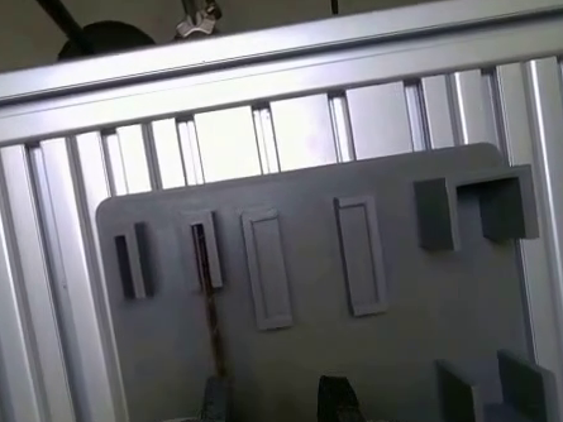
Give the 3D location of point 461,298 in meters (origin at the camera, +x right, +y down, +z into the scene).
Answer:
(0.091, 0.045, 0.260)

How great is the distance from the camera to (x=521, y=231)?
229 mm

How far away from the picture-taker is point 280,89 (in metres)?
0.260

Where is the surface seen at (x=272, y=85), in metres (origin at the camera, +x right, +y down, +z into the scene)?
(-0.005, -0.064, 0.259)

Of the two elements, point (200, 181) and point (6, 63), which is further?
point (6, 63)

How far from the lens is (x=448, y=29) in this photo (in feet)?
0.879

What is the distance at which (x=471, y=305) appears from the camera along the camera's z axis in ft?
0.856

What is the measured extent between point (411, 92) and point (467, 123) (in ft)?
0.106

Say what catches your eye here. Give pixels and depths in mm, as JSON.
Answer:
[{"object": "fixture plate", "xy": [338, 351], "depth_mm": 253}]

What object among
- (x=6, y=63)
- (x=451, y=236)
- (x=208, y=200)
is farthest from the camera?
(x=6, y=63)

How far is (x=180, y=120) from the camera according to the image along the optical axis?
258 millimetres

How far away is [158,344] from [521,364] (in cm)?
17.6

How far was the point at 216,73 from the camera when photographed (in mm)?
262

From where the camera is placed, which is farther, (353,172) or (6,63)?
(6,63)

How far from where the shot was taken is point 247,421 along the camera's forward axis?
0.248 meters

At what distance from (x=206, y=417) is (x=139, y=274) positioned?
4.83 inches

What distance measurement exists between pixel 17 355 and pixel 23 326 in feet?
0.052

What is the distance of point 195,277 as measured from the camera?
22.7 cm
